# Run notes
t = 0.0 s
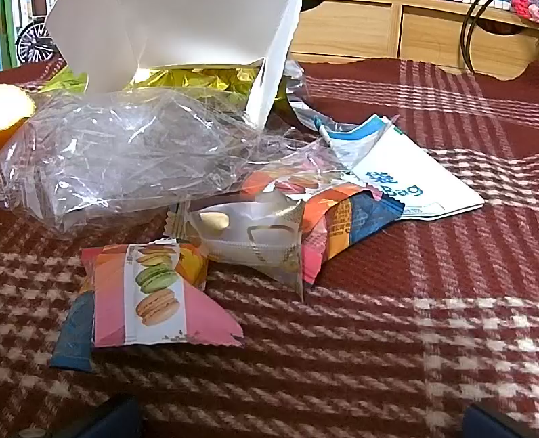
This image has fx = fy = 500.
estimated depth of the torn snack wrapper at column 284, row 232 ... 188 mm
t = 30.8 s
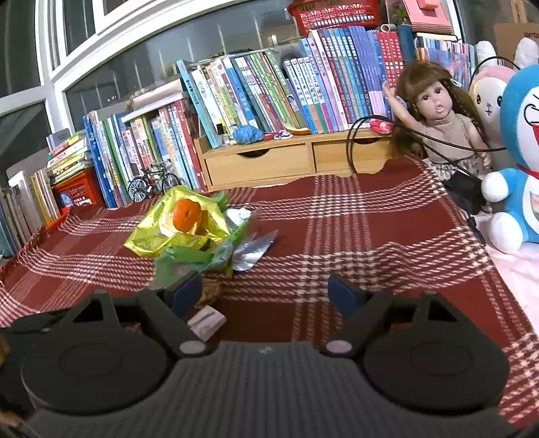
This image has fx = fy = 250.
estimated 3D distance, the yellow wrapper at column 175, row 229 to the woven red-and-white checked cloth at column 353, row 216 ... 245 mm
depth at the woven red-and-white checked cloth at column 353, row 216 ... 343 mm
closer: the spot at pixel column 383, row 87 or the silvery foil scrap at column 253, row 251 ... the silvery foil scrap at column 253, row 251
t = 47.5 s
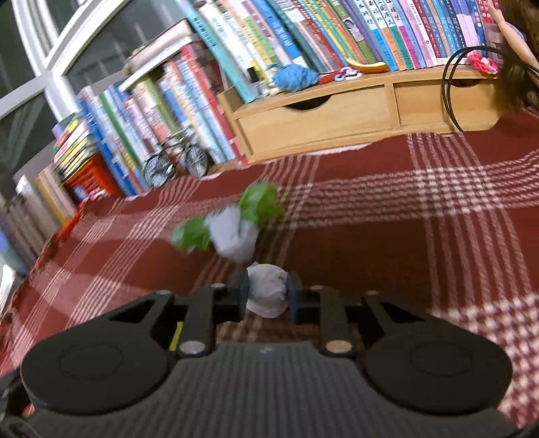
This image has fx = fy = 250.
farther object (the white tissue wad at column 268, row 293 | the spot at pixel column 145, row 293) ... the spot at pixel column 145, row 293
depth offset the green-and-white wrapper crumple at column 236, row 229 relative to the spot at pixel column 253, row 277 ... 79 mm
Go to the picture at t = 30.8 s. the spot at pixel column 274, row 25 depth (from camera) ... 610 mm
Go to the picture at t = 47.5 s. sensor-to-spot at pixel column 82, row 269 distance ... 343 mm
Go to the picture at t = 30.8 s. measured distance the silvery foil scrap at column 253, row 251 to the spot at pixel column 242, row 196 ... 204 mm
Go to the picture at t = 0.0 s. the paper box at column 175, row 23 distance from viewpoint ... 254 mm
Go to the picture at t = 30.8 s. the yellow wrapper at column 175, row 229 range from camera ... 313 mm
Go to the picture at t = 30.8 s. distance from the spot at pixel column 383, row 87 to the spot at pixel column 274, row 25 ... 465 mm
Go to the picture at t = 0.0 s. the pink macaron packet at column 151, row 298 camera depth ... 149 mm
